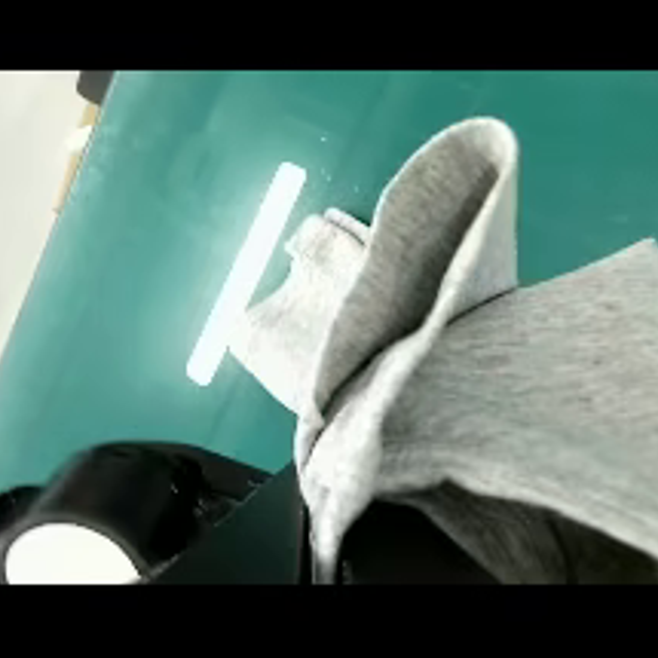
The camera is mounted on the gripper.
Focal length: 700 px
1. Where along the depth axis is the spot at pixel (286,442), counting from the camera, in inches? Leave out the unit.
19
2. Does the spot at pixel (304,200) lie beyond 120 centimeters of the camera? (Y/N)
N.
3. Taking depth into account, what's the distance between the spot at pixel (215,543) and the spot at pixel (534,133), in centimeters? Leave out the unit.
36
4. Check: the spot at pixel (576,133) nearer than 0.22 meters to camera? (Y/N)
N.
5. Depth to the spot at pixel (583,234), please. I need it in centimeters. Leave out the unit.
38
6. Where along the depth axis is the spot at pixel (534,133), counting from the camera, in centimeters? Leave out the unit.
41
